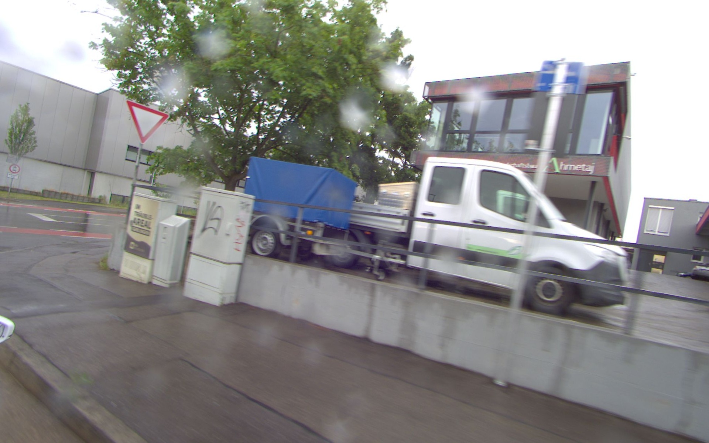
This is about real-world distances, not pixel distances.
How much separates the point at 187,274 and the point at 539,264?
18.6 ft

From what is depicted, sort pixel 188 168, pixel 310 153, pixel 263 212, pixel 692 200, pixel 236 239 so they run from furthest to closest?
pixel 692 200 > pixel 310 153 > pixel 188 168 > pixel 263 212 > pixel 236 239

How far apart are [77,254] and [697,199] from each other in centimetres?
5454

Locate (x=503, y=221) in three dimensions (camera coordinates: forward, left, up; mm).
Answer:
(5813, -2354, 148)

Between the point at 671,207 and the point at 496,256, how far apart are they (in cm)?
4223

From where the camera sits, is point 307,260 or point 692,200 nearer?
point 307,260

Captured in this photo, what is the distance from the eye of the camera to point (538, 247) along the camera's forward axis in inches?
213

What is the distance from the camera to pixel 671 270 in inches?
1404

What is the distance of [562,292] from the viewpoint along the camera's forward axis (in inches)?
212

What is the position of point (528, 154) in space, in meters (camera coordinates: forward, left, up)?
(3.71, -1.76, 0.76)

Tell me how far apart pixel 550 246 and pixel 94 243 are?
1246 centimetres

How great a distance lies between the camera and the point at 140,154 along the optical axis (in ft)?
121

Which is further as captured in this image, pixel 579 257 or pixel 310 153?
pixel 310 153

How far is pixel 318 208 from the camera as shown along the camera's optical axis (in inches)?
226

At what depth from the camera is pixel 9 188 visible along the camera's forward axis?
29.1m

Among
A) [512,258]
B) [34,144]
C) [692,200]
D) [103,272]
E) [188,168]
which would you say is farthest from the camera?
[692,200]

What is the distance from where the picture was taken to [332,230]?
6.13m

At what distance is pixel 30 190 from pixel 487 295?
141 feet

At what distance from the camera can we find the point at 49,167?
114 ft

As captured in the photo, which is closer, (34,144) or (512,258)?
(512,258)

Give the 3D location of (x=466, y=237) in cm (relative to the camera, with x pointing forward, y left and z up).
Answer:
(608, -184, -10)

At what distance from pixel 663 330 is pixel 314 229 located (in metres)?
5.67

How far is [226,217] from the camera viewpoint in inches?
204
